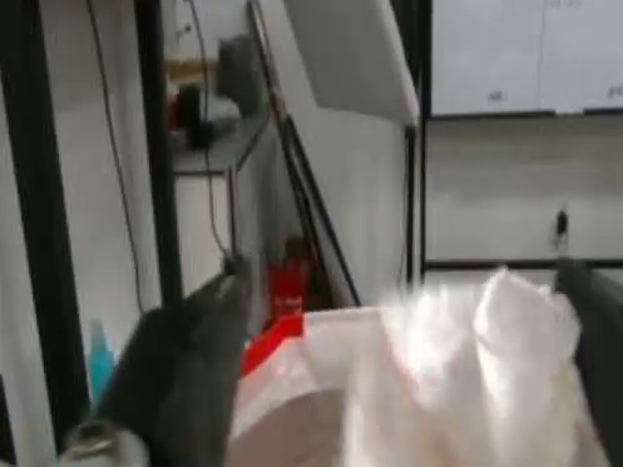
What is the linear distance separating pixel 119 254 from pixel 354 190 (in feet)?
5.601

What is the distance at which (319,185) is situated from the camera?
2.846 m

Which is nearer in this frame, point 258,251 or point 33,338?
point 33,338

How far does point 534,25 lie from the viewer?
2.553 metres

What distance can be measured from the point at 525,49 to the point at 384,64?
1.261 meters

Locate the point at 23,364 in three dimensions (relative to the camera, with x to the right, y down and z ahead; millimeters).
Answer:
(-405, 141, 881)

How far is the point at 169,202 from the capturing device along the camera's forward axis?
1.353 meters

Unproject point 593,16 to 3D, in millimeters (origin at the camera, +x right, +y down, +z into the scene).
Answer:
(1200, -691, 2543)

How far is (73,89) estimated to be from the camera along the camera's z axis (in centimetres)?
109.8

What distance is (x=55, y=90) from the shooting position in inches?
40.77

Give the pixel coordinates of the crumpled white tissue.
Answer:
(471, 443)

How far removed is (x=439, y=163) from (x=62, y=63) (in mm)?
2022

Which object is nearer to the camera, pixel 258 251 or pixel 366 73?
pixel 366 73

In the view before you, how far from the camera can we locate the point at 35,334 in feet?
2.985

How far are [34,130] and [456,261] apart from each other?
2.373m

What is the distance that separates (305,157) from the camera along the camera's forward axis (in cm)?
279.4

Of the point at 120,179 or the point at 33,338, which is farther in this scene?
the point at 120,179

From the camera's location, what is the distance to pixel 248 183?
2155 mm
